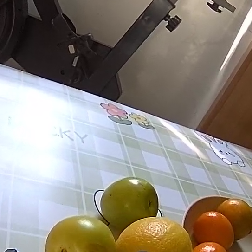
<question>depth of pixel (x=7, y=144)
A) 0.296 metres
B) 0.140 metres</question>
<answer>A)</answer>
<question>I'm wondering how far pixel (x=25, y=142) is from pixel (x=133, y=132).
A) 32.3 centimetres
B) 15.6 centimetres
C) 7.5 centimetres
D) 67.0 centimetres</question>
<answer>B)</answer>
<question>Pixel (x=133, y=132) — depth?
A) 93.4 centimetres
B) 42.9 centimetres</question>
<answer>B)</answer>
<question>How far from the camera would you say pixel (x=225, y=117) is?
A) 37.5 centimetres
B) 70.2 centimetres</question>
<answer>B)</answer>
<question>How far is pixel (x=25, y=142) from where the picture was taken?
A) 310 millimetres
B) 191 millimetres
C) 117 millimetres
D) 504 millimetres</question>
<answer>A)</answer>
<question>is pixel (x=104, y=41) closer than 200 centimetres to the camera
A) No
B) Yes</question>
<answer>B)</answer>
